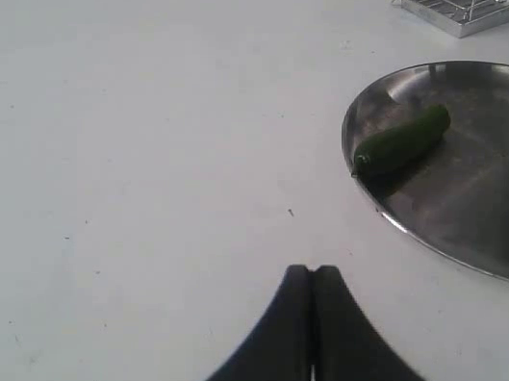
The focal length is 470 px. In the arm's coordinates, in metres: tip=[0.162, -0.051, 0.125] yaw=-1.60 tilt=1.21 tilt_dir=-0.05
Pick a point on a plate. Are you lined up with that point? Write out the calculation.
Plate: at (388, 214)
Going straight down, the gripper lands: below the picture
Error right in the picture ≈ 0.062 m
Error up in the picture ≈ 0.155 m
Picture right, in the arm's axes = (cos(yaw), sin(yaw)) = (cos(-1.60), sin(-1.60)) = (-0.029, -1.000)
Picture up, in the arm's axes = (-sin(yaw), cos(yaw)) = (1.000, -0.029)
Move = error right × picture right + error up × picture up = 0.062 × (-0.029, -1.000) + 0.155 × (1.000, -0.029) = (0.153, -0.066) m
New position = tip + move = (0.162, -0.051) + (0.153, -0.066) = (0.315, -0.117) m
Length of the move = √(0.153² + (-0.066)²) = 0.167 m
Lined up (within 0.02 m)? 0.167 ≥ 0.02, so no
